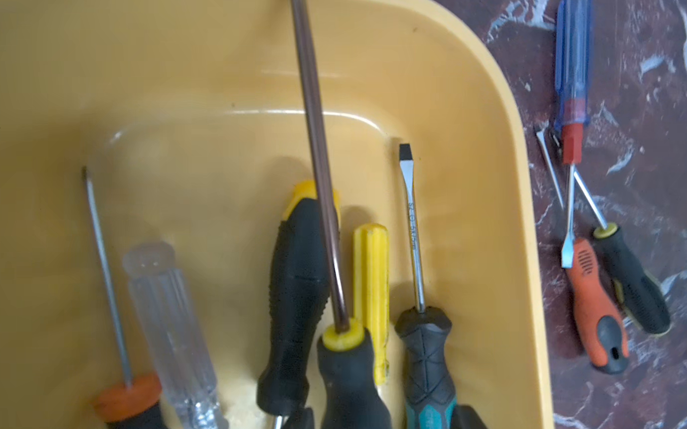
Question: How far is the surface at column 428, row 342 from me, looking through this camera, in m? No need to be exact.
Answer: 0.15m

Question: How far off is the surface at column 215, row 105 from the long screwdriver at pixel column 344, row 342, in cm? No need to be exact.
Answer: 10cm

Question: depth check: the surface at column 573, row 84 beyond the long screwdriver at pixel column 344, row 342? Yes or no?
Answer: yes

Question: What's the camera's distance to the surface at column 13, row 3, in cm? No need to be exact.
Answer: 8cm

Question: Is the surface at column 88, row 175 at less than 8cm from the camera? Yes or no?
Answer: no

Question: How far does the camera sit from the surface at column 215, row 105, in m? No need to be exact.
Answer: 0.14m

